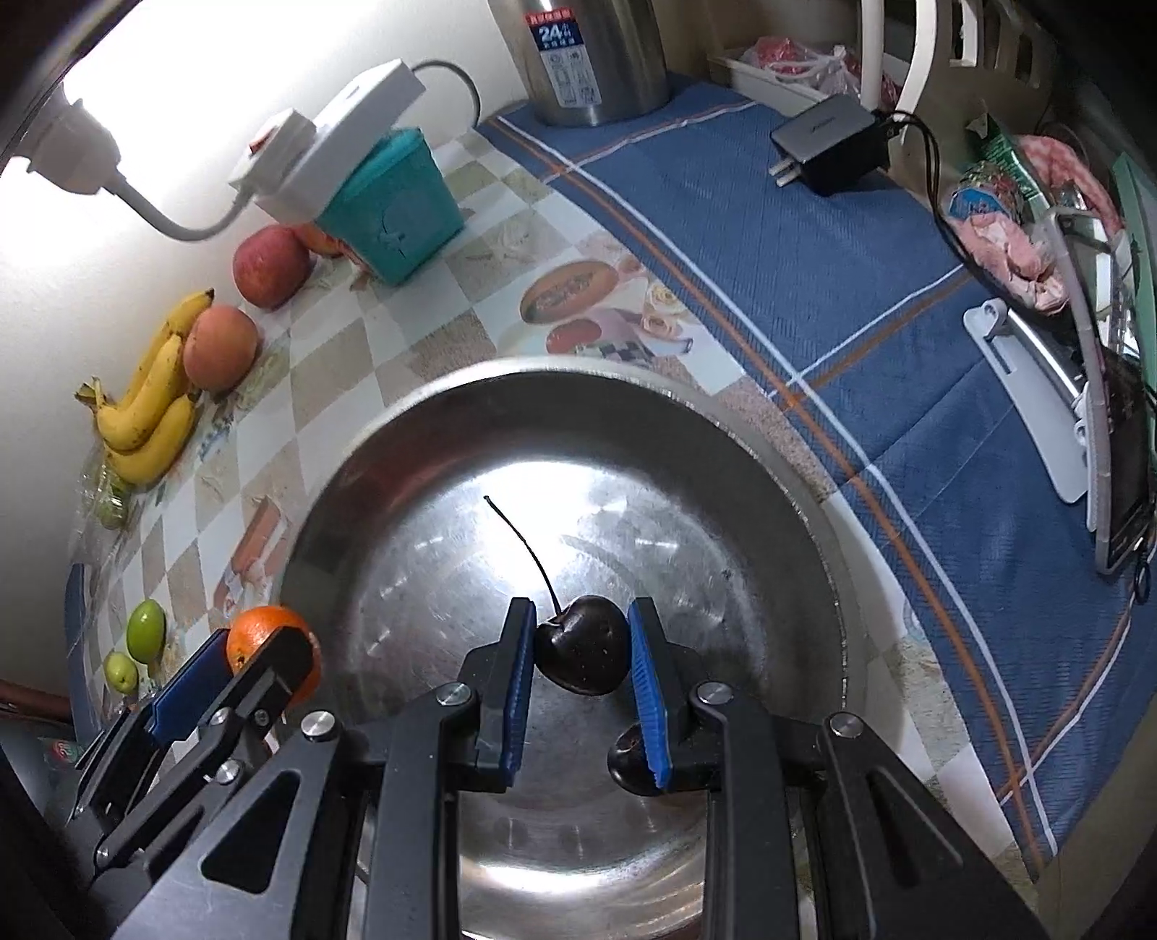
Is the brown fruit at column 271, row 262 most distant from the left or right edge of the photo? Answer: right
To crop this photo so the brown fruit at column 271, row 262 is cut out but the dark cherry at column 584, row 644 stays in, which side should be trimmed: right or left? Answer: left
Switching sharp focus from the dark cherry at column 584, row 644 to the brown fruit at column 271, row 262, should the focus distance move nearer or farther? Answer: farther
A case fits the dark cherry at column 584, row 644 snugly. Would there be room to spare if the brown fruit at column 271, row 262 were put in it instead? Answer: no
